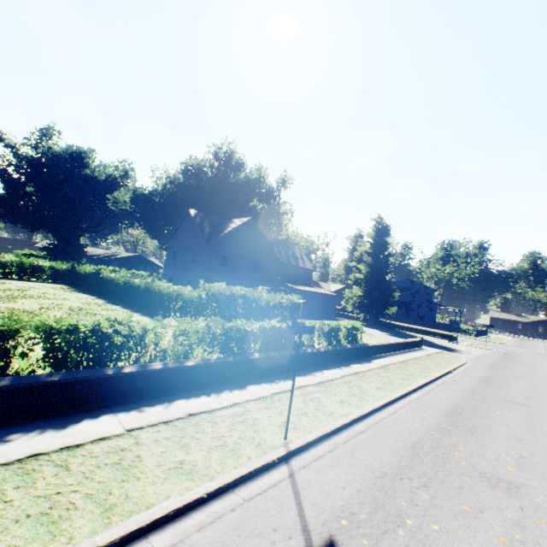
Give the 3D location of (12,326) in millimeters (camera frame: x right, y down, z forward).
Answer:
(-5255, 1075, 5504)

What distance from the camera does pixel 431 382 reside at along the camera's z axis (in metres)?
12.6

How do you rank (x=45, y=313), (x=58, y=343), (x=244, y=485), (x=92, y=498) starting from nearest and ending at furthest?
(x=92, y=498) < (x=244, y=485) < (x=58, y=343) < (x=45, y=313)

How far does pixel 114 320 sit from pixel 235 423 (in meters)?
3.92

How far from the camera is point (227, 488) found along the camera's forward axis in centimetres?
428

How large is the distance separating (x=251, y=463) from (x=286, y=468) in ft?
2.26

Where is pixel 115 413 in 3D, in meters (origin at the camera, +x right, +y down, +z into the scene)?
(-3.32, 2.95, 5.77)

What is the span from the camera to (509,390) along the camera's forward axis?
1332 cm

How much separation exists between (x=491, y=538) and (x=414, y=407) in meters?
5.20

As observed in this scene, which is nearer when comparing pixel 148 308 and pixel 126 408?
pixel 126 408

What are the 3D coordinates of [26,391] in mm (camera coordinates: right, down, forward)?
(-4637, 2202, 5125)

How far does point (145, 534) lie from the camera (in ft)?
11.0

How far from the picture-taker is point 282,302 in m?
13.0

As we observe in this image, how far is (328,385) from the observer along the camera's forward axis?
9648mm

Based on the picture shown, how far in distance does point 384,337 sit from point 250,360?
2140 centimetres

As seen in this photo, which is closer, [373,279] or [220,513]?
[220,513]

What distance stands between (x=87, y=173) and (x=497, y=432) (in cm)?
7079

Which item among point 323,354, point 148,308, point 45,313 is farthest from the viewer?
point 148,308

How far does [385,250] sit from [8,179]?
70.8 metres

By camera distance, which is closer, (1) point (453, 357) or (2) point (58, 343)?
(2) point (58, 343)

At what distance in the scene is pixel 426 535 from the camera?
3973 millimetres

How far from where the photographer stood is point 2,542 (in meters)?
2.92

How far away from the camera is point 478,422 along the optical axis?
8570mm
